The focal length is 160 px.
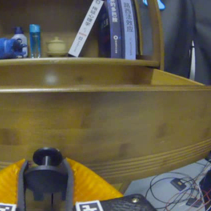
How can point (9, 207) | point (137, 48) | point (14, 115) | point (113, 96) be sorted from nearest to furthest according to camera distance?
point (9, 207) < point (14, 115) < point (113, 96) < point (137, 48)

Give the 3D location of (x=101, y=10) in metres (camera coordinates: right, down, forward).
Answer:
(0.018, -0.372, 0.487)

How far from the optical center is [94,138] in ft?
0.526

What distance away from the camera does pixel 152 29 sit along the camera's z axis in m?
0.378

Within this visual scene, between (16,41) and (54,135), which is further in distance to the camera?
(16,41)

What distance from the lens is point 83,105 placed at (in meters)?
0.144

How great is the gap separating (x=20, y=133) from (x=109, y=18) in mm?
459

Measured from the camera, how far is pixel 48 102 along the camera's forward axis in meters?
0.133

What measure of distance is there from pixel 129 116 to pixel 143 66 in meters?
0.305

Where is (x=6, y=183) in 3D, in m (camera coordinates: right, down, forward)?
(-0.062, 0.065, 0.086)

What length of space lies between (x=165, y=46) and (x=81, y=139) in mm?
878

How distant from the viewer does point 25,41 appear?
505 millimetres

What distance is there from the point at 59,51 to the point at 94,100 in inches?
17.85

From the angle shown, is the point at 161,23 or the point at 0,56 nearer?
the point at 0,56

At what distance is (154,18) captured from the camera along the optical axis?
0.358 metres

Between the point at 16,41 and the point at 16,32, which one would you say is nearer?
the point at 16,41

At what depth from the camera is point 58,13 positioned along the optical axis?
1.845ft

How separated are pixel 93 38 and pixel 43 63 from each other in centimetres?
39.4

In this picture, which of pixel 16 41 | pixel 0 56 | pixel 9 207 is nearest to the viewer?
pixel 9 207

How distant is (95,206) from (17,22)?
2.366 feet

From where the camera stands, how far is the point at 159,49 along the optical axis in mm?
379

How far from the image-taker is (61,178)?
11.4 cm

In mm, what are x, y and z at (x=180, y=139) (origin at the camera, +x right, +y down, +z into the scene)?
(103, 49, 196)
